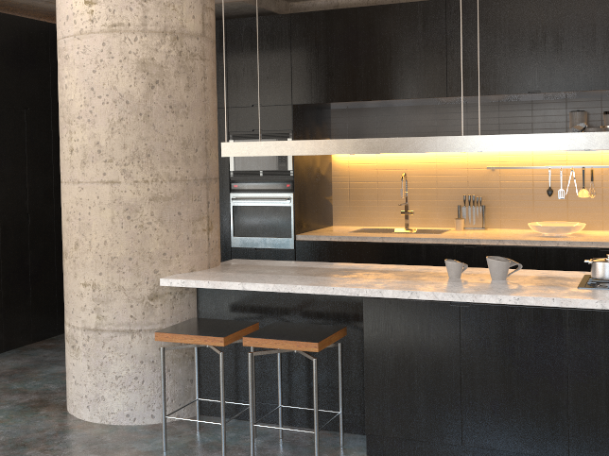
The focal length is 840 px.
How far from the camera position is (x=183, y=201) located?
541cm

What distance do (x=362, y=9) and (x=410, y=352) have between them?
3817mm

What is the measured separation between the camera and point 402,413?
470 cm

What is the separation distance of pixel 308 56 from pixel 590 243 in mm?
2947

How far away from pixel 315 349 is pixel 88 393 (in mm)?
1785

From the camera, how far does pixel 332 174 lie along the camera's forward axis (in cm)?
874

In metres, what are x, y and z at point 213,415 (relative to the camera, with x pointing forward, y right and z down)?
(5.56, -0.60, 1.23)

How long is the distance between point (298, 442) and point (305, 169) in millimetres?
3550

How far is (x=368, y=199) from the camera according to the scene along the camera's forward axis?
862cm

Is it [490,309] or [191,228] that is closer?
[490,309]

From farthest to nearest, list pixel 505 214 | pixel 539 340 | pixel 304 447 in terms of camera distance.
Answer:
pixel 505 214
pixel 304 447
pixel 539 340

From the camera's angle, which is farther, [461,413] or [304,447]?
[304,447]

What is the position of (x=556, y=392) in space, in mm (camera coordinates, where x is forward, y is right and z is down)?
(4364, 1283, 835)

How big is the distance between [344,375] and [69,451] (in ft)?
5.51

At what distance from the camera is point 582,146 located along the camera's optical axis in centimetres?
441

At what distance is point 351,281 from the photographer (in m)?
4.97

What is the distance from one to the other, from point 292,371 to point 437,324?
1.14 meters

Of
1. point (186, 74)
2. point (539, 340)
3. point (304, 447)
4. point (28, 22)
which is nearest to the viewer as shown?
point (539, 340)

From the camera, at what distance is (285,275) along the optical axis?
528cm

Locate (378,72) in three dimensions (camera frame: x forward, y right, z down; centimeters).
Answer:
(740, 66, -139)

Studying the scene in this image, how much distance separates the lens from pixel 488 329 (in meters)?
4.47

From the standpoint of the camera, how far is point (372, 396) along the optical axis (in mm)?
4753
